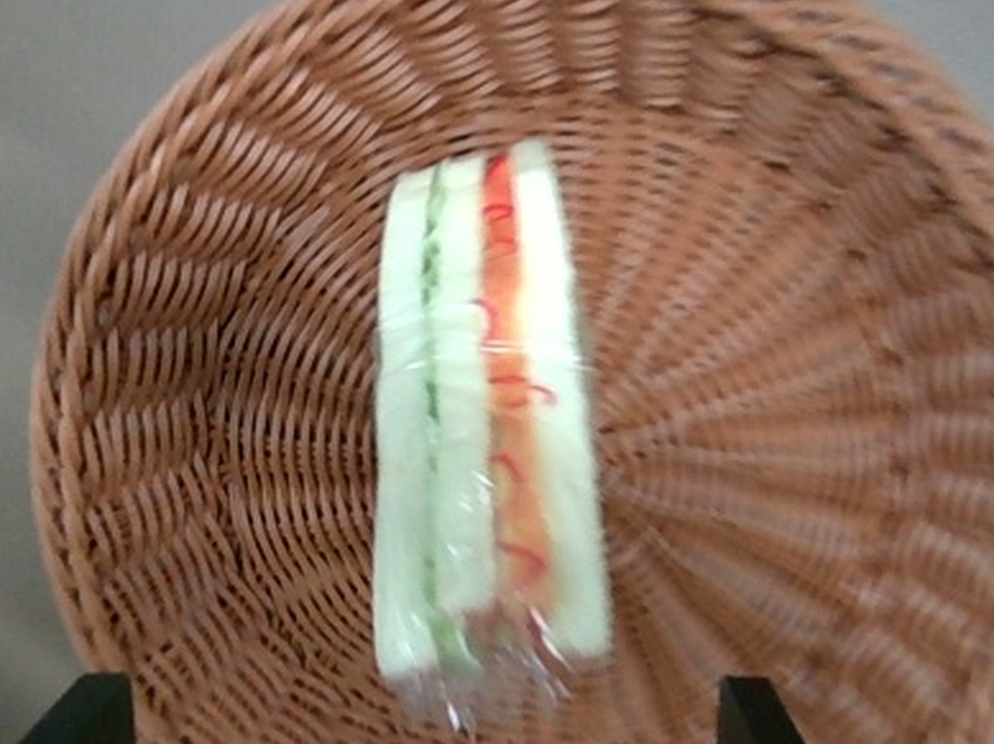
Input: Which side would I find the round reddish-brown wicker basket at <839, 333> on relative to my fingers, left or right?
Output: Right
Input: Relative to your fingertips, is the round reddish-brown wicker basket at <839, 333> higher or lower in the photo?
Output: Higher
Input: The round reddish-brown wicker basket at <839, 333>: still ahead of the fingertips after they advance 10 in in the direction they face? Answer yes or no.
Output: No
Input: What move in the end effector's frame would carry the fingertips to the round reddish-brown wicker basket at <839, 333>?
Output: Right: 4.5 in, then up: 1.6 in, then forward: 5.7 in
